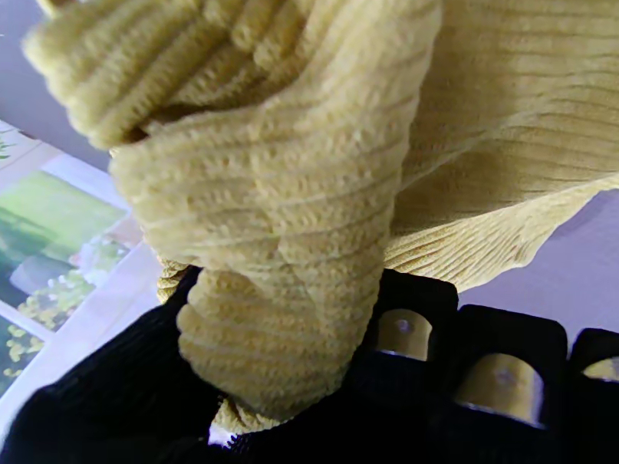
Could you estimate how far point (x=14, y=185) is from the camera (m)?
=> 0.595 meters
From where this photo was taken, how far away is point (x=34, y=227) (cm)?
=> 56.8 centimeters
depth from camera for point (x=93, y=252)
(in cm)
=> 55.6 centimeters
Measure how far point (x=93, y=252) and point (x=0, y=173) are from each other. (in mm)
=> 177 millimeters
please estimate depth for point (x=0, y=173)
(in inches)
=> 23.8 inches
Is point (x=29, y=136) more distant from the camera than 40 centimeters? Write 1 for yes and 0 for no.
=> 1
